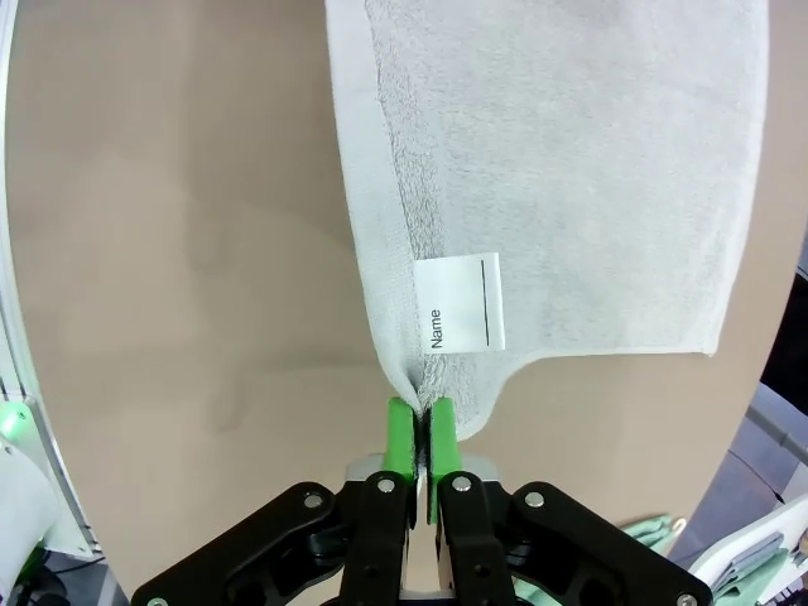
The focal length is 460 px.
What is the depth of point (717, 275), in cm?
28.7
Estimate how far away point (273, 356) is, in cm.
24.2
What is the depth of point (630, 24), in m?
0.206
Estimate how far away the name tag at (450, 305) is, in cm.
13.7
